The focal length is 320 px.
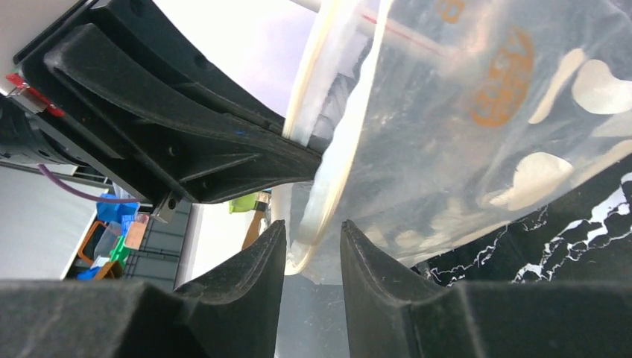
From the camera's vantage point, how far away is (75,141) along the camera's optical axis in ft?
0.45

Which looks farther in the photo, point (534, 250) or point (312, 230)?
point (534, 250)

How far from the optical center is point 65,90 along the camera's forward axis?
12.1cm

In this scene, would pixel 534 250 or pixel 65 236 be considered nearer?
pixel 534 250

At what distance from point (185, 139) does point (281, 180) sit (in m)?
0.05

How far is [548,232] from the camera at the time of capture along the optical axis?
0.888 feet

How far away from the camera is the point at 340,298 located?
0.55 meters

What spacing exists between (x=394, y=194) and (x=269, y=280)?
11.0 cm

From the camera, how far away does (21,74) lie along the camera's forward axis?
0.11m

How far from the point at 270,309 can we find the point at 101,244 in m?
3.37

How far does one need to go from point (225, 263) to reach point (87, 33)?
0.329 feet

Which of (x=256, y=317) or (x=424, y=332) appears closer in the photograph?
(x=424, y=332)

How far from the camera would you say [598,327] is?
0.03 metres

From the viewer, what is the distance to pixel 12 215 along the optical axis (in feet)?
8.75

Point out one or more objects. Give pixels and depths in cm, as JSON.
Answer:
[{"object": "whitish zipper", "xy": [327, 165], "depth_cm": 15.0}]

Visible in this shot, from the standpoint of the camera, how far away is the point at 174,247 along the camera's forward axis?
325.9 centimetres

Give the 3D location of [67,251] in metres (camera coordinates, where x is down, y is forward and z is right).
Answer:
(0.588, 2.710, -2.113)

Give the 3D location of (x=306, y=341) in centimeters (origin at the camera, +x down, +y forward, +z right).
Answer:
(30.9, 62.6, -1.9)
